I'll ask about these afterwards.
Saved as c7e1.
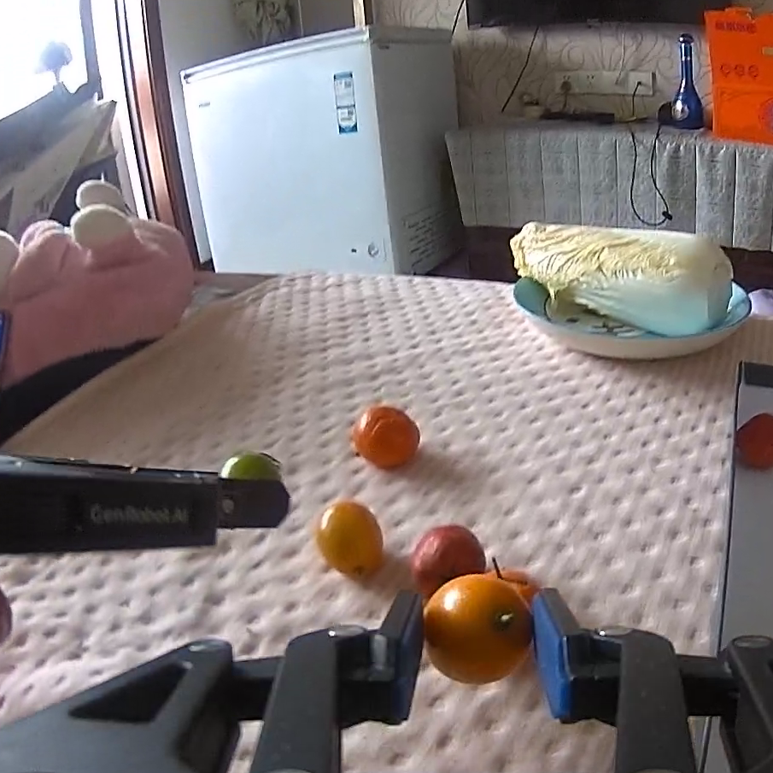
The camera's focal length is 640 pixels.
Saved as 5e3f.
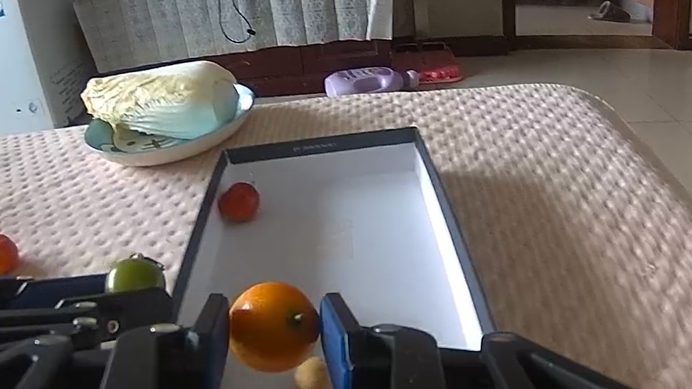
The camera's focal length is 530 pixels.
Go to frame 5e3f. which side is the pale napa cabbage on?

Left

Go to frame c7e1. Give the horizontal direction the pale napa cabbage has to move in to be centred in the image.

Left

